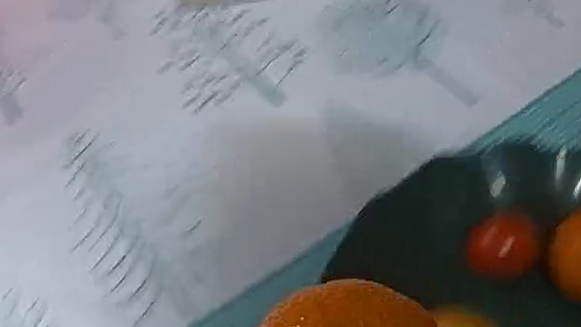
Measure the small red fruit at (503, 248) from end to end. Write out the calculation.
Actual size ≈ 3.2 cm
Edges: (503, 211), (503, 279)
Size in the image = 279 - 211 = 68 px
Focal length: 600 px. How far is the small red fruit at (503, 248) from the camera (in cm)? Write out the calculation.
Depth = focal length × actual size / size in the image = 600 × 3.2 / 68 = 28.2 cm
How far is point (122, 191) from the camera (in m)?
0.308
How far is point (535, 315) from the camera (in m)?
0.271
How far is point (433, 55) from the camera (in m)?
0.378
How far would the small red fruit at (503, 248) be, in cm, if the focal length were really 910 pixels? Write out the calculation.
Depth = focal length × actual size / size in the image = 910 × 3.2 / 68 = 42.8 cm
